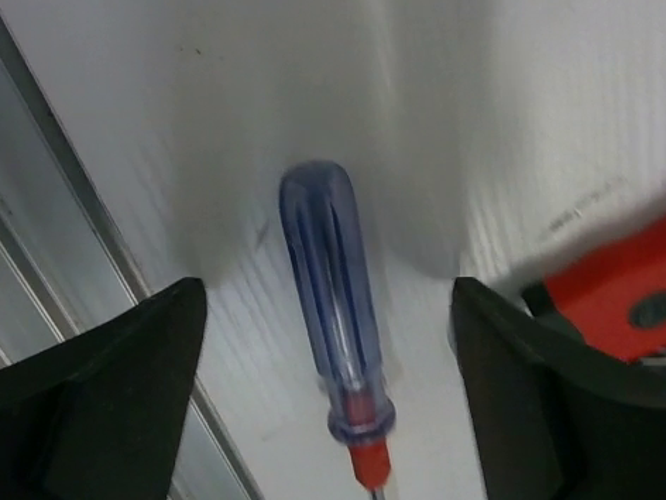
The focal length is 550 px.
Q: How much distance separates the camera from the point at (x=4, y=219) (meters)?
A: approximately 0.145 meters
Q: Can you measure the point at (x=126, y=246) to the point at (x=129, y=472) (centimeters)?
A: approximately 6.4 centimeters
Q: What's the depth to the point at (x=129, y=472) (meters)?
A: approximately 0.103 meters
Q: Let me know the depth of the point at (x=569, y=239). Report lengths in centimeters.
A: approximately 14.7 centimeters
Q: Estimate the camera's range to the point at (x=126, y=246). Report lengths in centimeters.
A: approximately 14.8 centimeters
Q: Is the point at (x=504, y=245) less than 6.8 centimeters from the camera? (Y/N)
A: N
